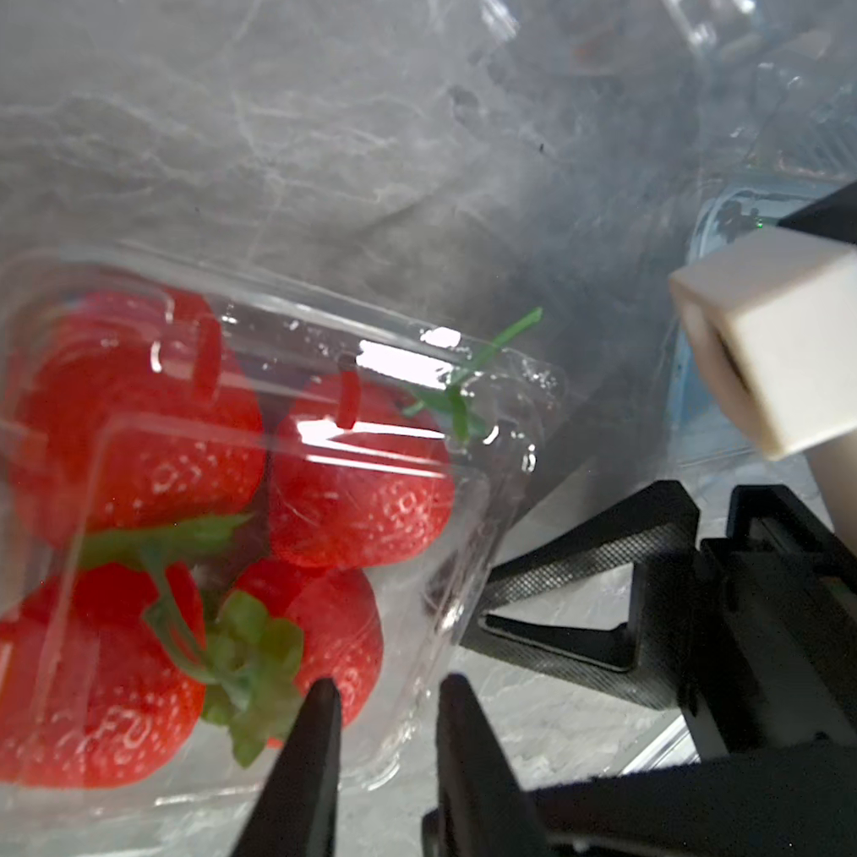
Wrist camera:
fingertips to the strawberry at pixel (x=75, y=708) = Left 57 millimeters, then down 5 millimeters, then forward 3 millimeters.
